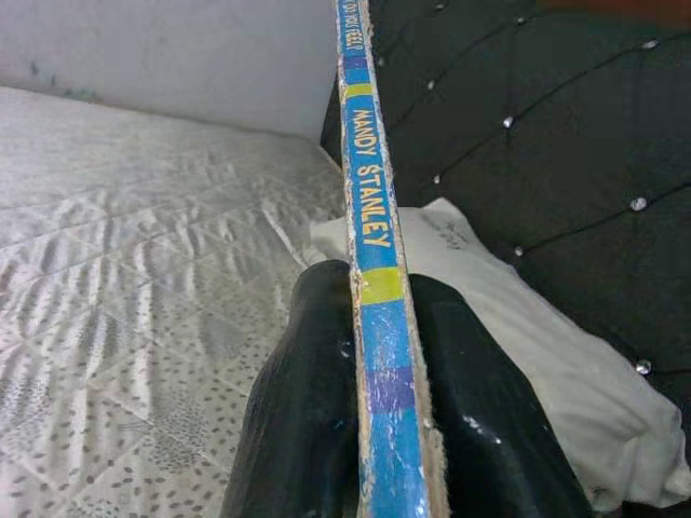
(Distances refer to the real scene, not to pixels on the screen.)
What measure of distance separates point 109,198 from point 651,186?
0.931m

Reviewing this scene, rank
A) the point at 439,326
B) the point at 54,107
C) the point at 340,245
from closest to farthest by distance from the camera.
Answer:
the point at 439,326 → the point at 340,245 → the point at 54,107

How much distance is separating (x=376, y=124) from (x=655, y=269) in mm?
651

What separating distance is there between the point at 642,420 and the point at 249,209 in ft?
2.664

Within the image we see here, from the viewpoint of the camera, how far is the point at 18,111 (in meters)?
1.077

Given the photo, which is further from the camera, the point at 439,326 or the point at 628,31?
the point at 628,31

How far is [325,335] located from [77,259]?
0.749 meters

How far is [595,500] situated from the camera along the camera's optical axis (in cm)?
51.8

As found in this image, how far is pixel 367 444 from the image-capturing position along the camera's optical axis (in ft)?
0.191

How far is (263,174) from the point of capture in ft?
3.939

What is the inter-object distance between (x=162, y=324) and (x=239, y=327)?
0.109 meters

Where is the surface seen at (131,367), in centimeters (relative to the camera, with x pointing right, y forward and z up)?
(-27.2, 55.0, -13.6)

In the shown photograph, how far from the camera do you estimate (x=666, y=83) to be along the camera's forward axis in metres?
0.608

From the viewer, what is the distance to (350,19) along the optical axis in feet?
0.469

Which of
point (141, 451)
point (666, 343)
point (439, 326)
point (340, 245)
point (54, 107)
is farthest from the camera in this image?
point (54, 107)

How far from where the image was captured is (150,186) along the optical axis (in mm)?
962

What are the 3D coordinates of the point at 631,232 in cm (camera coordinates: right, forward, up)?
(40.9, 63.4, 3.8)

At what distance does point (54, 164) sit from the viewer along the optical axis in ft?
2.995

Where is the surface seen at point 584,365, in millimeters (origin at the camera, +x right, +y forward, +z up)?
(300, 557, -135)

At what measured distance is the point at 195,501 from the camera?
0.441 metres

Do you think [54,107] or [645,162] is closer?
[645,162]

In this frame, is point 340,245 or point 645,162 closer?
point 645,162

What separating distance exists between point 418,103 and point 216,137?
61.9 centimetres
